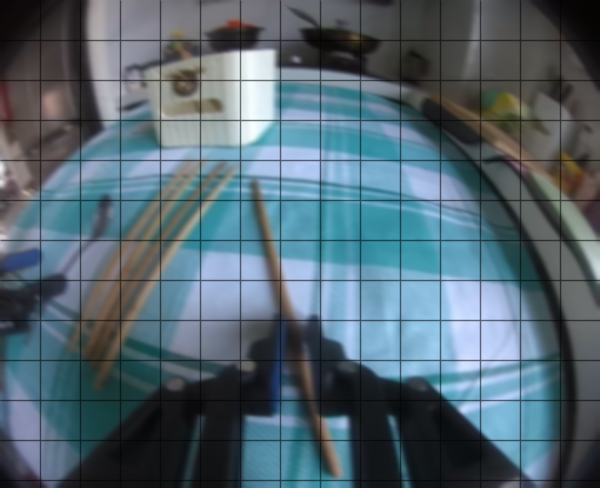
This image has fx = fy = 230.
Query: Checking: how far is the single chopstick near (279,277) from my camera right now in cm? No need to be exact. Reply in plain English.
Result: I'd estimate 15 cm.
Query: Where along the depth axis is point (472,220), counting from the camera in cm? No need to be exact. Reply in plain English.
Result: I'd say 20 cm.
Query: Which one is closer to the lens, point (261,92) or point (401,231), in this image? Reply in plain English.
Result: Looks like point (401,231).
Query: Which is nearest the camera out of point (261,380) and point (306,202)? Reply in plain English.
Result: point (261,380)
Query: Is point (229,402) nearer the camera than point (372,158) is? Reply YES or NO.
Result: YES
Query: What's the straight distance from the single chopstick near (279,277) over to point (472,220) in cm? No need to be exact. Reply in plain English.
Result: It's about 22 cm.
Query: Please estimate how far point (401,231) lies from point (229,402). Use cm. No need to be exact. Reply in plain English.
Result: ~18 cm
